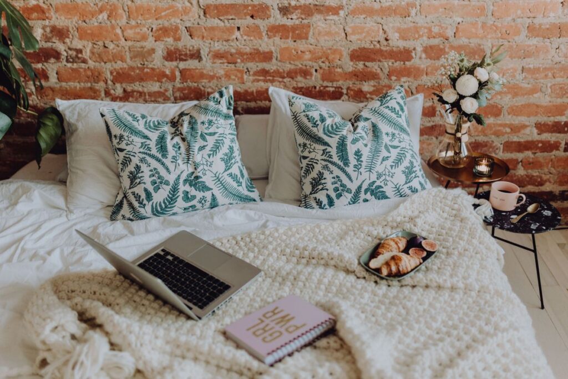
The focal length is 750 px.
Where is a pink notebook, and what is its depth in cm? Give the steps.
Location: (279, 329)
Opposite edges: (232, 339), (333, 316)
Size in pixels = √((333 − 232)² + (339 − 316)²) = 104 px
Real size ≈ 25.0 cm
Depth = focal length × real size / size in pixels = 750 × 25.0 / 104 = 180.3 cm
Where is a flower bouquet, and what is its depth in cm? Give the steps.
Location: (465, 100)
Opposite edges: (447, 166), (497, 47)
Size in pixels = √((497 − 447)² + (166 − 47)²) = 129 px
Real size ≈ 42.8 cm
Depth = focal length × real size / size in pixels = 750 × 42.8 / 129 = 248.8 cm
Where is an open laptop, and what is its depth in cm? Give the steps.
Location: (184, 272)
Opposite edges: (76, 231), (247, 284)
Size in pixels = √((247 − 76)² + (284 − 231)²) = 179 px
Real size ≈ 47.2 cm
Depth = focal length × real size / size in pixels = 750 × 47.2 / 179 = 197.8 cm
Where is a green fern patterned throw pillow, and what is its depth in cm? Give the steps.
Location: (178, 160)
Opposite edges: (118, 167), (240, 152)
Size in pixels = √((240 − 118)² + (167 − 152)²) = 123 px
Real size ≈ 38.0 cm
Depth = focal length × real size / size in pixels = 750 × 38.0 / 123 = 231.7 cm
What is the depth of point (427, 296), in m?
1.934
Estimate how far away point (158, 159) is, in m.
2.306
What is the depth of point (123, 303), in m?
1.891
